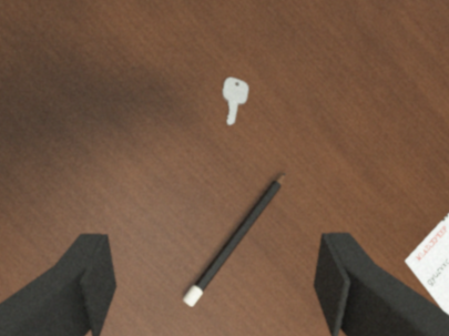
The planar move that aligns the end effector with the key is 1.7 centimeters right and 0.1 centimeters up.
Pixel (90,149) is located 20.2 centimeters from the end effector's fingertips.
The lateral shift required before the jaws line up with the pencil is 1.5 centimeters right.
